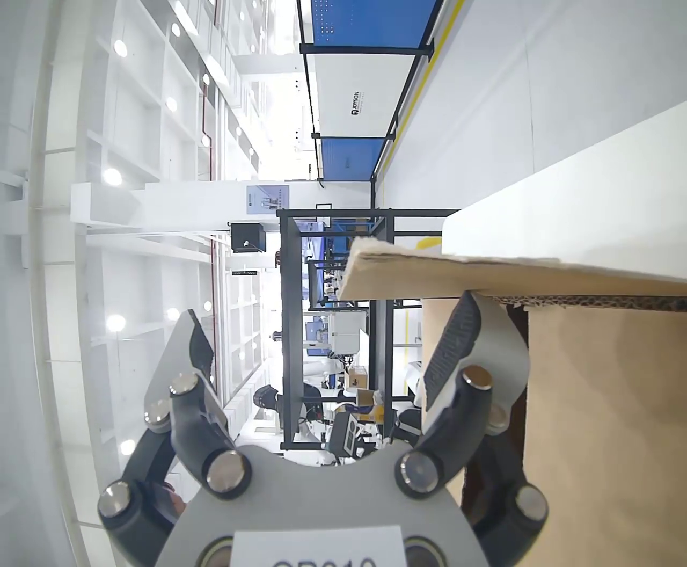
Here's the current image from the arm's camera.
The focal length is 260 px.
### For the log: distance between pixel column 457, row 448 and pixel column 486, row 251 (centimeters)?
~48.8 cm

### Verify: pixel column 253, row 453 has smaller depth from the camera than pixel column 102, row 544.
yes

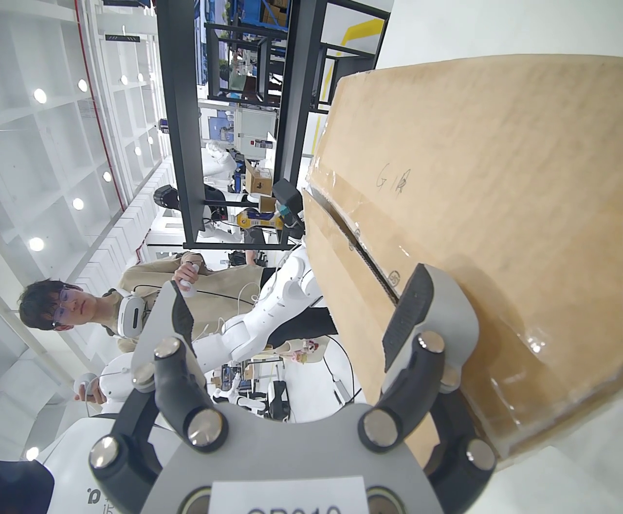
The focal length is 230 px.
### For the log: distance between pixel column 240, row 279 and pixel column 523, row 440 (centimeters)?
~97.7 cm

### Verify: pixel column 44, row 299 has smaller depth from the camera than pixel column 485, row 31.
no

